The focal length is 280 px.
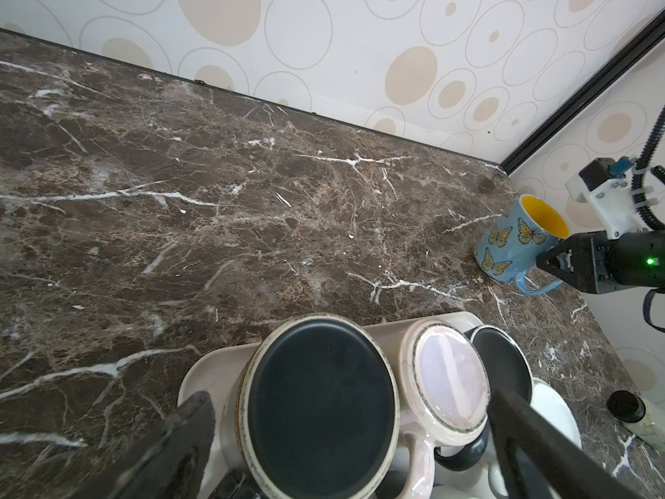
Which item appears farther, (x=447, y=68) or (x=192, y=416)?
(x=447, y=68)

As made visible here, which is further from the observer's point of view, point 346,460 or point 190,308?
point 190,308

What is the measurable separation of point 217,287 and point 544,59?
72.6 centimetres

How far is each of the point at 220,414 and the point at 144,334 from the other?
0.301 ft

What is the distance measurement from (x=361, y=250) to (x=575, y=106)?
669 mm

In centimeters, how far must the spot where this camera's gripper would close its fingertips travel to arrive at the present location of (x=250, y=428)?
8.0

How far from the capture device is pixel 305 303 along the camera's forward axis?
12.61 inches

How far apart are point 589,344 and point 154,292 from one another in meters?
0.697

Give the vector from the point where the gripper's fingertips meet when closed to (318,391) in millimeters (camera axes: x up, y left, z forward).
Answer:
(-29, 14, 76)

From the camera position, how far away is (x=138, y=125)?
0.355m

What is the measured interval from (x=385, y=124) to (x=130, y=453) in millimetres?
634

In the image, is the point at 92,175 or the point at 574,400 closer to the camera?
the point at 92,175

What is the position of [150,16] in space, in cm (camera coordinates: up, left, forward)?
(29.1, 24.1, 39.2)

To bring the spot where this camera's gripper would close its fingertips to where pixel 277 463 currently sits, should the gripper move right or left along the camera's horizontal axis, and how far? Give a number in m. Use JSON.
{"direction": "left", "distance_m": 0.034}

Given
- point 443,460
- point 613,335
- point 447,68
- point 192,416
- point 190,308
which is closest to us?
point 192,416

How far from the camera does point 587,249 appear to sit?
29.9 cm

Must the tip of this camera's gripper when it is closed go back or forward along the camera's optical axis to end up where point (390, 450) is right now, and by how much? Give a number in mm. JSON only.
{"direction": "forward", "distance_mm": 72}

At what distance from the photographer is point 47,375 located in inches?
8.58

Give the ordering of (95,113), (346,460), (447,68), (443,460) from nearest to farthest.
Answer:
1. (346,460)
2. (443,460)
3. (95,113)
4. (447,68)

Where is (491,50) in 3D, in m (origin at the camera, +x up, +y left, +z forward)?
(0.355, -0.303, 0.509)

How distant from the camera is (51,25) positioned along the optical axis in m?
0.380

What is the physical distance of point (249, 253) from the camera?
1.067 ft

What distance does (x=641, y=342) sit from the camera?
52.7 centimetres

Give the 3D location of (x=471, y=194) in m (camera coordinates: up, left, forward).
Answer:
(0.112, -0.304, 0.588)

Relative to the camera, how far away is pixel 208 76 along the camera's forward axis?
0.461 m

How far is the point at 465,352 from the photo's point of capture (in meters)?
0.217

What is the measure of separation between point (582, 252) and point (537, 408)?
0.175 m
